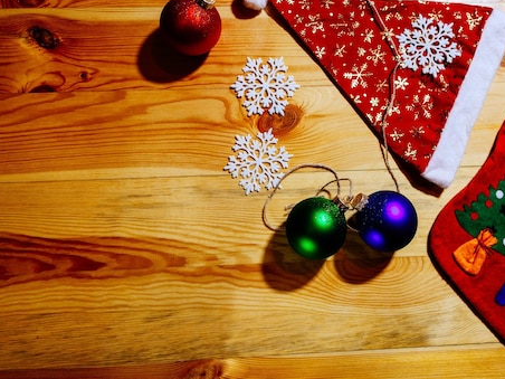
How wide does the hand have to open to take the purple ornament ball at (387,221)?

7.6 centimeters

How wide do my fingers need to spread to hold the glitter snowflake ornament at (257,161)?

8.6 centimeters

What is the true 3D distance from the red santa hat at (402,66) to the glitter snowflake ornament at (257,161)?

23.8 centimeters

Range to the purple ornament ball at (387,221)?

73.9 centimeters

